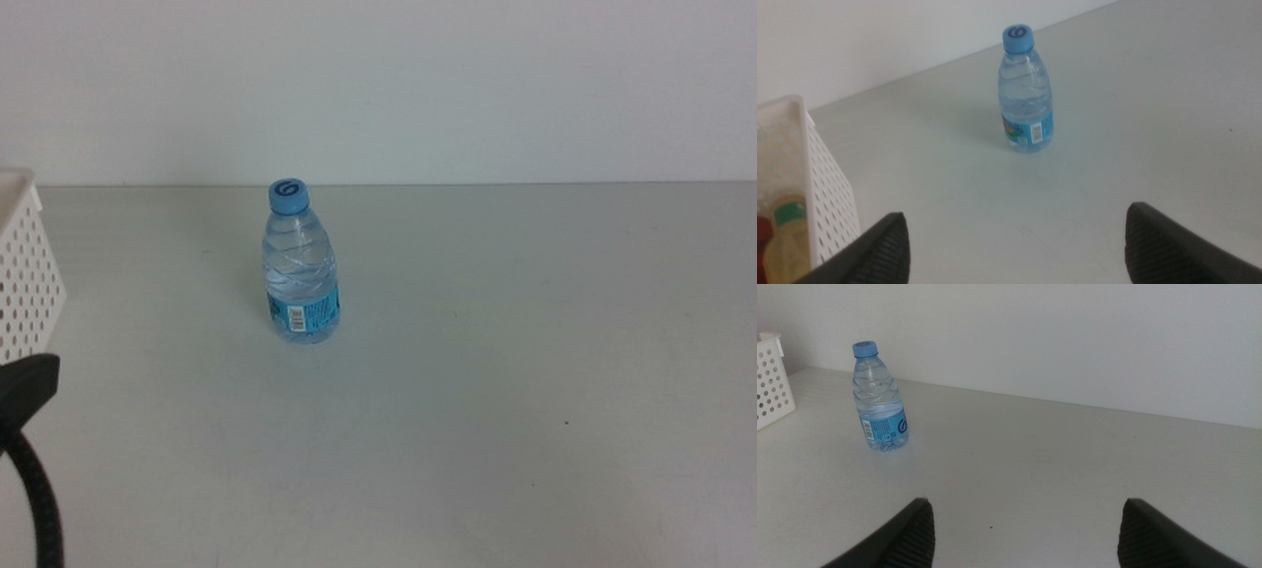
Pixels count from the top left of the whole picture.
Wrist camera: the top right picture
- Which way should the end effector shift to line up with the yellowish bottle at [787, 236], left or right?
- left
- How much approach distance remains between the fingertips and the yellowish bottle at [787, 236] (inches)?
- approx. 8.1 inches
